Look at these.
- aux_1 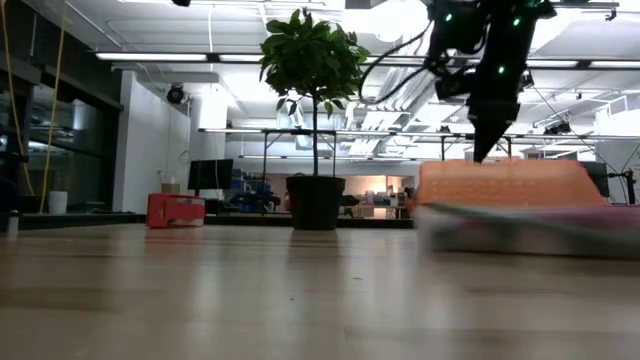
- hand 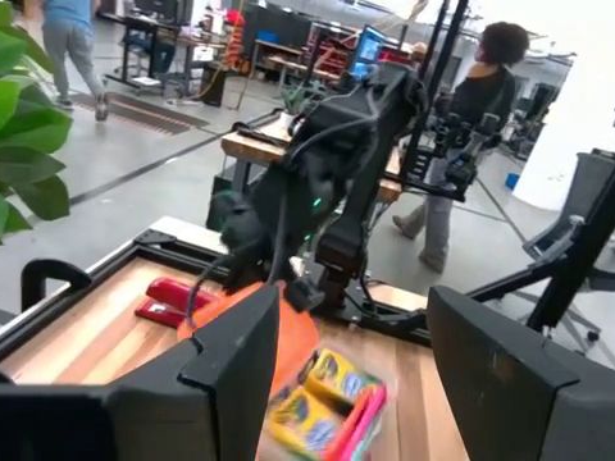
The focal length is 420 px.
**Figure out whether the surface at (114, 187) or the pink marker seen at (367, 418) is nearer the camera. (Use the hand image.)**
pink marker seen at (367, 418)

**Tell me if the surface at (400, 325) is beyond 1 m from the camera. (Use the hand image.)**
No

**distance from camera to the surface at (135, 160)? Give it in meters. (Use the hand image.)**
3.67

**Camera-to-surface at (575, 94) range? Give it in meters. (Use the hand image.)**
4.45

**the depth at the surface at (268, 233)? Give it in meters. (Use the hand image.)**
0.45

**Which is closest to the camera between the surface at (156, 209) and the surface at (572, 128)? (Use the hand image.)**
surface at (156, 209)

